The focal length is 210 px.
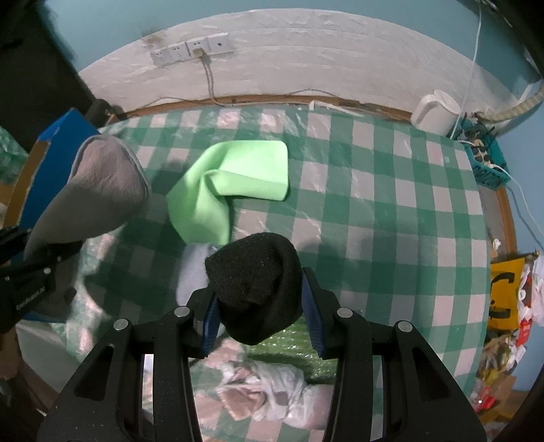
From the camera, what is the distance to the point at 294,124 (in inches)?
9.62

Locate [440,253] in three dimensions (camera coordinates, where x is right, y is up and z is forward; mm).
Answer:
(209, -40, 180)

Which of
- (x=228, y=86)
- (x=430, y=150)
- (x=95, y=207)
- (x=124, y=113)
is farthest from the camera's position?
(x=124, y=113)

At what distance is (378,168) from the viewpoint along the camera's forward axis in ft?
0.740

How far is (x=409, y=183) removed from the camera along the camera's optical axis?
21.5 cm

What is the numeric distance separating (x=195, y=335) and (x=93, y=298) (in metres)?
0.244

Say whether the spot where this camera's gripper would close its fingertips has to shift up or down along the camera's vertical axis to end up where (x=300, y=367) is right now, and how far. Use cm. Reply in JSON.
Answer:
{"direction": "down", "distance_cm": 9.5}

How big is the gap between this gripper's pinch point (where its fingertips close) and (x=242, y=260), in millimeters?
38

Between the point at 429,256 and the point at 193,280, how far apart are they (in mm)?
252

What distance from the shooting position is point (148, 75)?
0.656m

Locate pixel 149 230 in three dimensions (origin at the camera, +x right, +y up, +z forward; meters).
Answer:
(-0.138, -0.012, 0.230)

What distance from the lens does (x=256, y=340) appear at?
97mm

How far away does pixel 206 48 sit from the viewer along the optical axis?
0.550 meters

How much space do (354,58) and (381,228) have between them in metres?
0.672

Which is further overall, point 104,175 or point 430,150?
point 430,150

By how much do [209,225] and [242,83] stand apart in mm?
743

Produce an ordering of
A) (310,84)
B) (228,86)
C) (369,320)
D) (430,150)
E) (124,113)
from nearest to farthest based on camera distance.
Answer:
(369,320)
(430,150)
(310,84)
(228,86)
(124,113)

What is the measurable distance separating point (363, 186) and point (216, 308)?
209 mm

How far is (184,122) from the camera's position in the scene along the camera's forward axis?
0.869ft

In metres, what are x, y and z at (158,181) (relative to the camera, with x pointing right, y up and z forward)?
(-0.137, 0.052, 0.250)

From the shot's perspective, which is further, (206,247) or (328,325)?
(206,247)

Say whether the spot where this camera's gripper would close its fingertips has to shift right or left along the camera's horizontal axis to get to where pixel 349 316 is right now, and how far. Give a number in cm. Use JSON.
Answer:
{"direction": "right", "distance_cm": 3.2}

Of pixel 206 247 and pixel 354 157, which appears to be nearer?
pixel 206 247

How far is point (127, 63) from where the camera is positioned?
0.573 metres

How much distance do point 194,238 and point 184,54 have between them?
2.536 feet

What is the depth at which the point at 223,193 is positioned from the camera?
0.218 meters

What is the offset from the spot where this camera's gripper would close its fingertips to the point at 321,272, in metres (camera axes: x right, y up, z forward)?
(0.058, -0.016, 0.073)
